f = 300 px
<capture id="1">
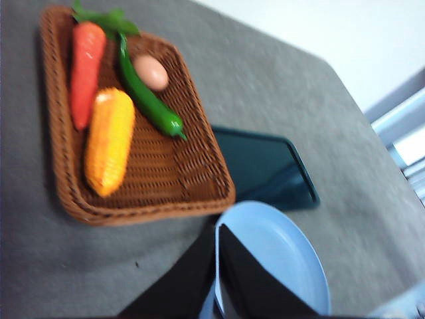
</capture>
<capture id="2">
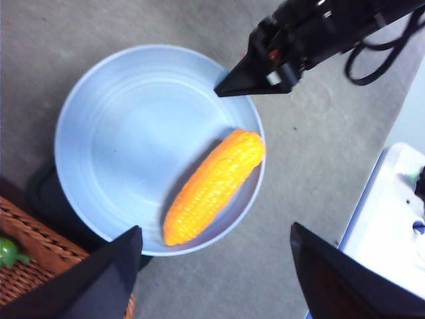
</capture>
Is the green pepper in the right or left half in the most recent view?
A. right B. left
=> B. left
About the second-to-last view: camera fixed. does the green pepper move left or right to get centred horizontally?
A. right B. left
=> A. right
